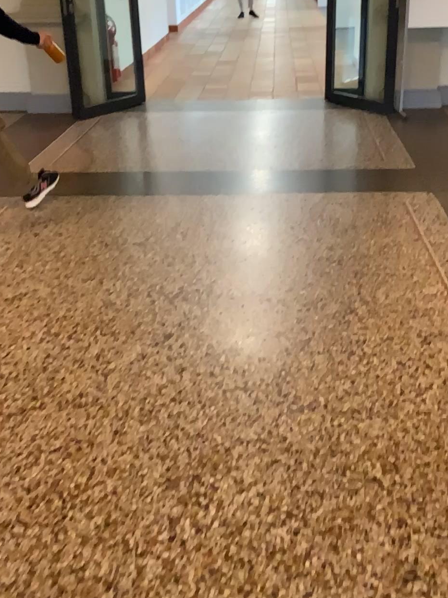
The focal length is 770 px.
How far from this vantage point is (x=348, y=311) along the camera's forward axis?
3200 millimetres

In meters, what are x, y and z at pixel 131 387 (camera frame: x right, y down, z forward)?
(-0.32, 0.31, 2.75)

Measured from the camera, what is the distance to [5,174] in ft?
14.7

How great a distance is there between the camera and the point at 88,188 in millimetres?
4740

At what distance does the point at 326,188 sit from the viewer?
15.2 ft

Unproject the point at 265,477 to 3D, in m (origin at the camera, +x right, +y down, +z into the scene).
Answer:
(0.12, 0.51, 2.27)

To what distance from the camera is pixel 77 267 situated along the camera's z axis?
3.71 metres

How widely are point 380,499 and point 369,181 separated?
2.89m

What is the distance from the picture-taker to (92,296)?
3.42 m

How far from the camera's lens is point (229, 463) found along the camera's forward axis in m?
2.34

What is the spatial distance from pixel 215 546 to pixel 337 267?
5.99ft

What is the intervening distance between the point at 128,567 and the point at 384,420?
96 centimetres

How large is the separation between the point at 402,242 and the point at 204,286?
3.51 ft

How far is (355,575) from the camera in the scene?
1929mm

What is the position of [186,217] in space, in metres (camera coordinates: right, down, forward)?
(-0.21, -0.45, 4.26)

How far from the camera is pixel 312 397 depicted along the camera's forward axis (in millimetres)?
2638

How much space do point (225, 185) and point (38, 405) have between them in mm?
2395
